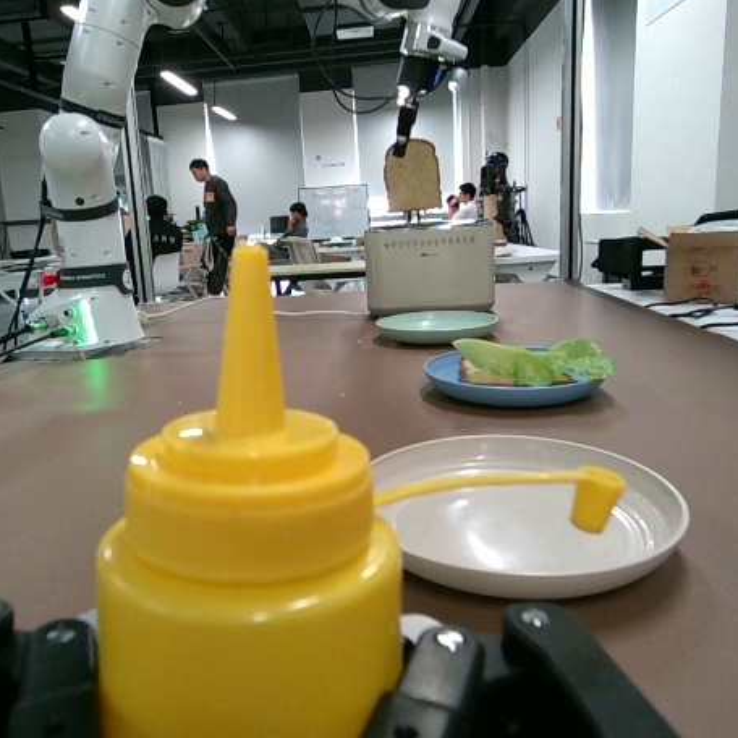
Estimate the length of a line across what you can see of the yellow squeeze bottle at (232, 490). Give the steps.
Real size: about 3.8 cm
Opposite edges: (125, 490), (373, 490)
Size in pixels = 373 - 125 = 248 px
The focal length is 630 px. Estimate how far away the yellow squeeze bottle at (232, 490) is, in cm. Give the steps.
Depth = focal length * real size / size in pixels = 630 * 3.8 / 248 = 9.7 cm
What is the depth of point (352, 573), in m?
0.093
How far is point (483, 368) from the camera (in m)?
0.654
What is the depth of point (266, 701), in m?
0.085
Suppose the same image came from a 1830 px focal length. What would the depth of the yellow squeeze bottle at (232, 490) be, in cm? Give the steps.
Depth = focal length * real size / size in pixels = 1830 * 3.8 / 248 = 28.0 cm
